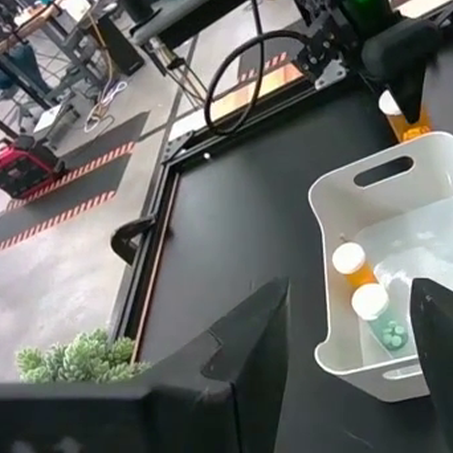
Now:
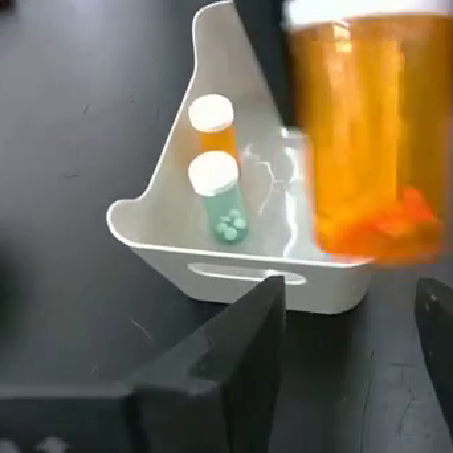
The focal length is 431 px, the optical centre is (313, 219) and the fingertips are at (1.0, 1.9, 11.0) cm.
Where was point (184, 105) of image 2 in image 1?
[327, 259]
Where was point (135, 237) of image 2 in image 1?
[340, 368]
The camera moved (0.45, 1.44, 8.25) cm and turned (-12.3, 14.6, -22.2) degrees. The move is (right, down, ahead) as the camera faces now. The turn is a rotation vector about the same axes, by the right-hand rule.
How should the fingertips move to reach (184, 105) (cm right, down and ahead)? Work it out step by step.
Match in image 1: (327, 259)
Lens distortion: small
Without the rotation = (327, 259) rotated by (12.3, -14.6, 22.2) degrees = (219, 148)
Disparity in y = 148 − 105 = 43 px
Pixels from centre = 148 − 219 = -71 px
Depth = (focal length × move down − pixels from centre × move ahead) ÷ disparity = (431 × 1.44 − (-71) × 8.25) ÷ 43 = (620.64 − (-585.75)) ÷ 43 = 1206.39 ÷ 43 = 28.1 cm
Right of the camera = (x − centre x) × depth ÷ focal length = (184 − 313) × 28.1 ÷ 431 = -8.4 cm
Down from the camera = (y − centre y) × depth ÷ focal length = (105 − 219) × 28.1 ÷ 431 = -7.4 cm
From the fingertips = (right, down, depth) − fingertips = (-8.4, -7.4, 28.1) − (1.0, 1.9, 11.0) = (-9.4, -9.3, 17.1) cm
Would the fingertips close on that exact spot? no
